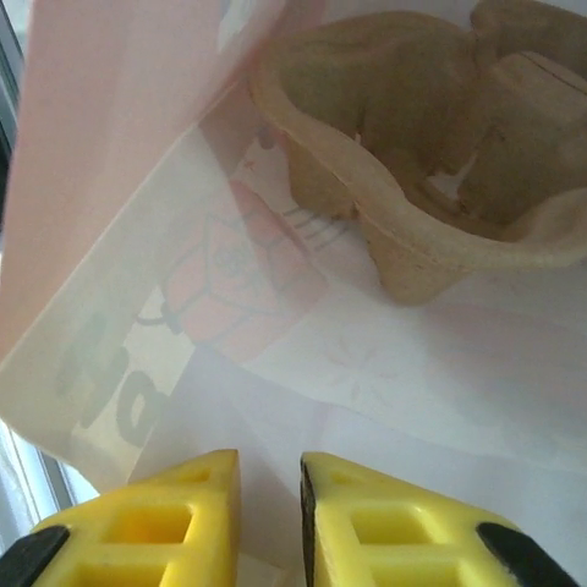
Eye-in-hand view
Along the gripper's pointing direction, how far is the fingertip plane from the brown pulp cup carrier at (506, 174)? About 12.5 centimetres.
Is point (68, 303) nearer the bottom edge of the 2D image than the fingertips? No.
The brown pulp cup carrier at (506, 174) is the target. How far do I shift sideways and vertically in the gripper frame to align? Go 9.5 centimetres right and 3.2 centimetres up.
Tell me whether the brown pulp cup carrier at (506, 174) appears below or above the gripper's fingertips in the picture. The brown pulp cup carrier at (506, 174) appears above the gripper's fingertips in the picture.
